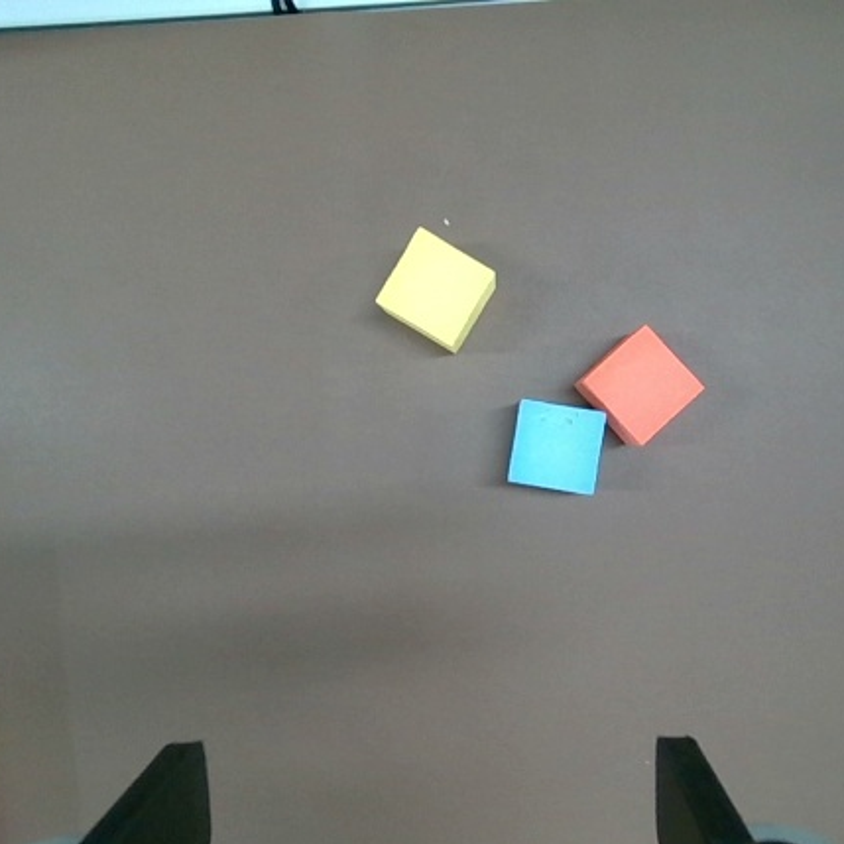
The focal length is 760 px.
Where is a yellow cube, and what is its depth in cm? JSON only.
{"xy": [435, 290], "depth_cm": 52.3}
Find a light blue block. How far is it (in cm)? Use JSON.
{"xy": [559, 437], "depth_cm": 53.1}
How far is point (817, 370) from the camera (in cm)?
58.1
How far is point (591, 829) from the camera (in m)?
0.606
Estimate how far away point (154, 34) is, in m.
0.575
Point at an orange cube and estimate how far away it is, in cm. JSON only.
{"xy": [642, 384], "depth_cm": 52.6}
